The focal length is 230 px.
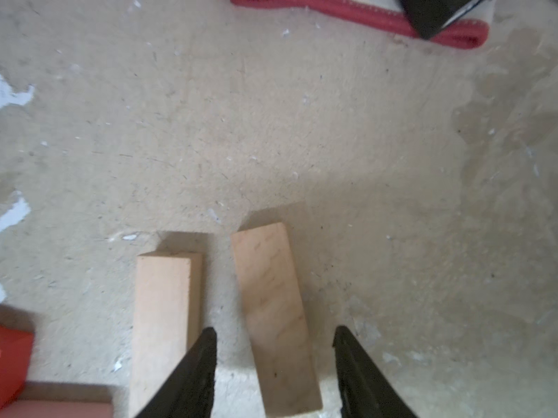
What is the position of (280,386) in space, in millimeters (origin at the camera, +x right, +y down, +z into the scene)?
(1, 68, 97)

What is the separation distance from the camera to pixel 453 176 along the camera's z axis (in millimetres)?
113

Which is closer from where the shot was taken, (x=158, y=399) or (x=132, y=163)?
(x=158, y=399)

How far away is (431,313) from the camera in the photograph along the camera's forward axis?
0.365 feet

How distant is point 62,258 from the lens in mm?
117

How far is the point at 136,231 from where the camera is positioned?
0.12 meters

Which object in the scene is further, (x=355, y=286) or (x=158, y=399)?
(x=355, y=286)

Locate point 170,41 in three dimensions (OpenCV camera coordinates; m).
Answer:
(-0.055, -0.080, 0.118)

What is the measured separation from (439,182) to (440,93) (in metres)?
0.04

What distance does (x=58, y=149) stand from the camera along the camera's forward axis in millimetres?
118

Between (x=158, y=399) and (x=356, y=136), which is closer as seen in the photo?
(x=158, y=399)

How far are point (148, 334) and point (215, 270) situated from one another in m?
0.04

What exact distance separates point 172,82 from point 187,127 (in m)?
0.02

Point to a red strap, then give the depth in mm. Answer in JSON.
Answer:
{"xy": [356, 14], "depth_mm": 109}

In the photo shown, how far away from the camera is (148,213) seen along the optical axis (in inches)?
4.57

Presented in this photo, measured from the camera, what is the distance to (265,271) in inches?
3.91

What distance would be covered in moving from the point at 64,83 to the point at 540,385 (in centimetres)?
26.6

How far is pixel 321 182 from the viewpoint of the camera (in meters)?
0.11
